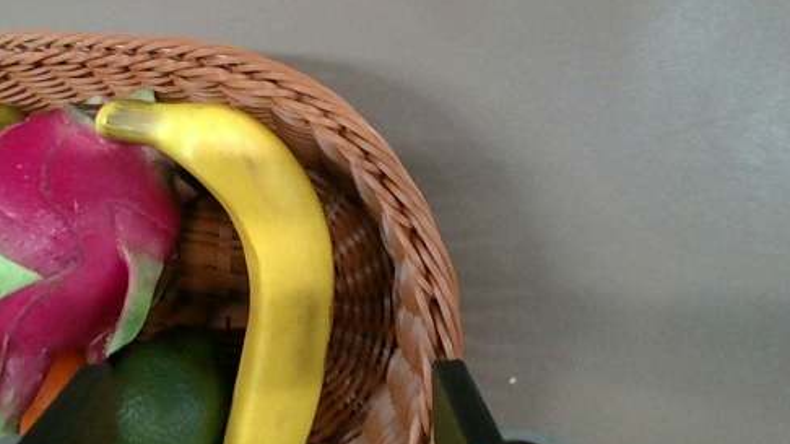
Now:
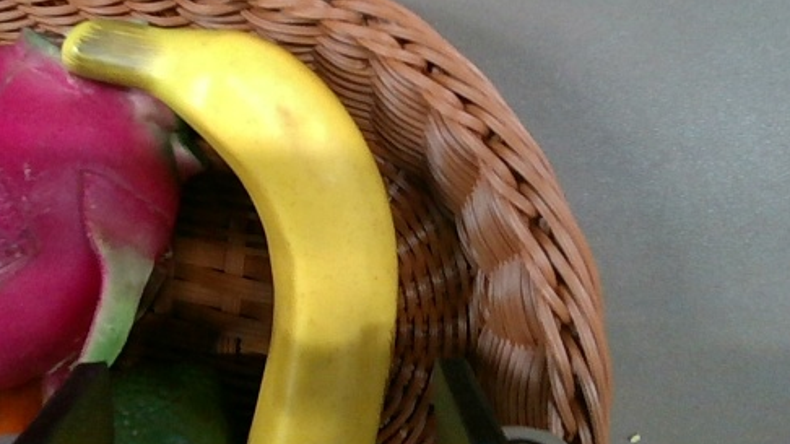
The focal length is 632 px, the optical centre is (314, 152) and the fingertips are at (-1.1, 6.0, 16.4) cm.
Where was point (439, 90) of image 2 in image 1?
[349, 145]
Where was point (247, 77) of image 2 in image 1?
[222, 137]
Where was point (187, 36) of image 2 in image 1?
[180, 109]
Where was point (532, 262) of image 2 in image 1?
[410, 260]
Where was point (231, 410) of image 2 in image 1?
[222, 365]
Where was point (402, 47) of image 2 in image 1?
[325, 116]
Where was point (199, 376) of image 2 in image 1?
[198, 344]
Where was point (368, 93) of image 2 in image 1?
[311, 139]
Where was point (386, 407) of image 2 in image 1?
[334, 363]
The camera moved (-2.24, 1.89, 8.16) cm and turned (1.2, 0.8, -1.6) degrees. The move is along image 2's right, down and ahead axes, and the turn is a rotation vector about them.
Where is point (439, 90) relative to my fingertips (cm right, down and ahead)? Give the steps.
In image 1: (349, 145)
Lens distortion: small
Corrected for the turn = (349, 145) rotated by (-1.2, -0.8, 1.6) degrees = (340, 159)
Shift in x = 340 - 439 = -99 px
Pixels from centre = 340 - 314 = 26 px
Depth = (focal length * move right - pixels from centre * move ahead) / shift = (632 * (-2.24) - 26 * 8.16) / (-99) = (-1415.68 - 212.16) / (-99) = -1627.84 / (-99) = 16.4 cm
Right of the camera = (x - centre x) * depth / focal length = (439 - 314) * 16.4 / 632 = 3.2 cm
Down from the camera = (y - centre y) * depth / focal length = (90 - 152) * 16.4 / 632 = -1.6 cm
From the fingertips = (right, down, depth) - fingertips = (3.2, -1.6, 16.4) - (-1.1, 6.0, 16.4) = (4.3, -7.6, 0.0) cm
If I closed now, would that point be between the fingertips? no
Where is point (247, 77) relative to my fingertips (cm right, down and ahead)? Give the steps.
In image 1: (222, 137)
Lens distortion: small
Corrected for the turn = (222, 137) rotated by (-1.2, -0.8, 1.6) degrees = (213, 148)
Shift in y = 148 - 77 = 71 px
Pixels from centre = 148 - 152 = -4 px
Depth = (focal length * move down - pixels from centre * move ahead) / shift = (632 * 1.89 - (-4) * 8.16) / 71 = (1194.48 - (-32.64)) / 71 = 1227.12 / 71 = 17.3 cm
Right of the camera = (x - centre x) * depth / focal length = (247 - 314) * 17.3 / 632 = -1.8 cm
Down from the camera = (y - centre y) * depth / focal length = (77 - 152) * 17.3 / 632 = -2.1 cm
From the fingertips = (right, down, depth) - fingertips = (-1.8, -2.1, 17.3) - (-1.1, 6.0, 16.4) = (-0.7, -8.1, 0.9) cm
If I closed now, would that point be between the fingertips? no
